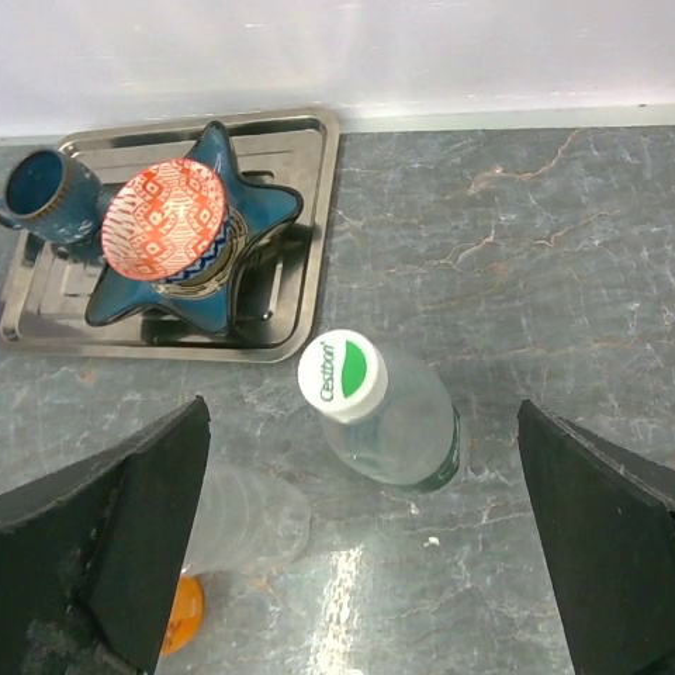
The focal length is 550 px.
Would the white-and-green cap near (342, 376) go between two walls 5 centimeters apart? yes
